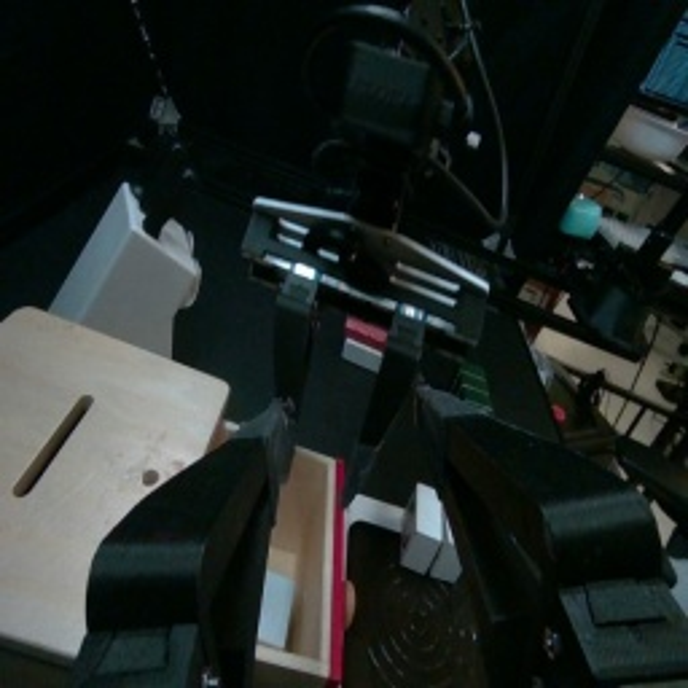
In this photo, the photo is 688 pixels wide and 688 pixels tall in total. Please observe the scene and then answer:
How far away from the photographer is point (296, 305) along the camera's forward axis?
23.2cm

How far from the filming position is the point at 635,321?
0.834 metres
